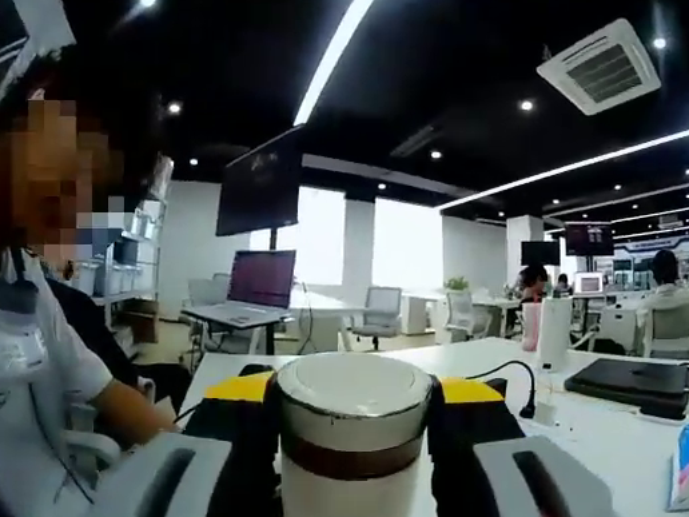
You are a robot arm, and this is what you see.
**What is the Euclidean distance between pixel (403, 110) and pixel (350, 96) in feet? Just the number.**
2.1

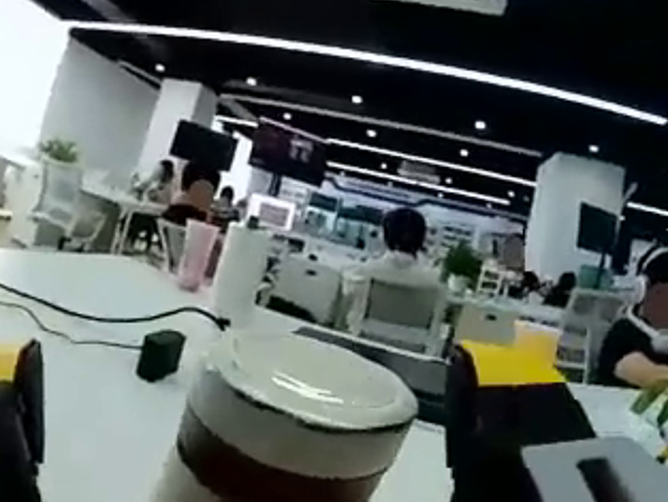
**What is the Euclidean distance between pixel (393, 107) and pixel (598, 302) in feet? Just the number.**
12.5

